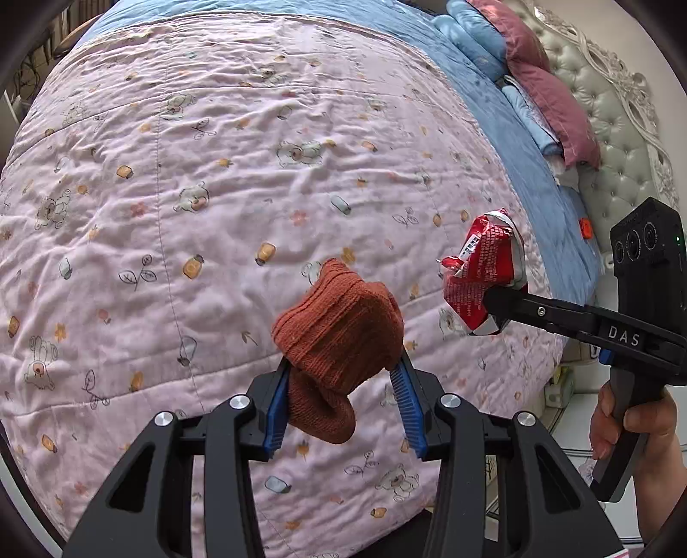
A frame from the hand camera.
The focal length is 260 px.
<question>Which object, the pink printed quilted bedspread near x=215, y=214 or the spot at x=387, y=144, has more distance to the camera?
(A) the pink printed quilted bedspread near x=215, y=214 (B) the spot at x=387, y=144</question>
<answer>B</answer>
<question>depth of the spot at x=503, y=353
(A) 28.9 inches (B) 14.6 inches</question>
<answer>B</answer>
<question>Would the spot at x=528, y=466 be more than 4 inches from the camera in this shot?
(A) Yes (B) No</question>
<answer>B</answer>
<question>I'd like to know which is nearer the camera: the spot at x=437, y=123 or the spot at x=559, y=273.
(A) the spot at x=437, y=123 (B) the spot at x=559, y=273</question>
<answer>A</answer>
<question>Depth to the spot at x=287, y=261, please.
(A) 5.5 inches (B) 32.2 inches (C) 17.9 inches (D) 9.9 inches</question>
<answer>D</answer>
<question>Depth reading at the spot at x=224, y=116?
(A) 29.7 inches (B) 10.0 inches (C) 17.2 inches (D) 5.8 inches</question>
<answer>B</answer>
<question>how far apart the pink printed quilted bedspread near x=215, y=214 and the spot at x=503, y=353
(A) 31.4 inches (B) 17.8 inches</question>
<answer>B</answer>
